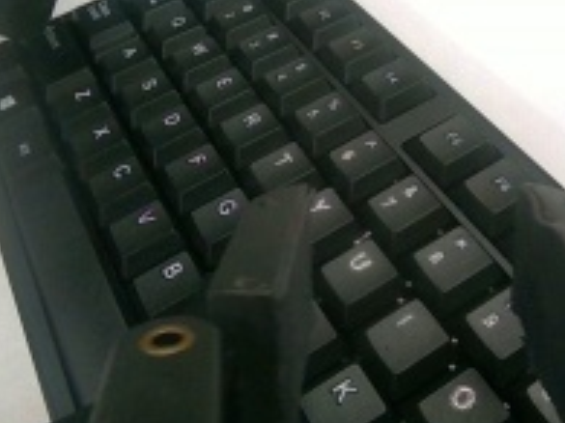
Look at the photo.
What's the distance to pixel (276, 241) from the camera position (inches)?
about 3.4 in
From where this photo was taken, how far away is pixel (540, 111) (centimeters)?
about 18.6 cm
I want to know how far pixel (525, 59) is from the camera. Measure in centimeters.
about 20.0 cm
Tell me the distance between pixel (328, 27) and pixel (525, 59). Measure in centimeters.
about 6.7 cm
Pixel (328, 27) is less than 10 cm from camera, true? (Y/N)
N
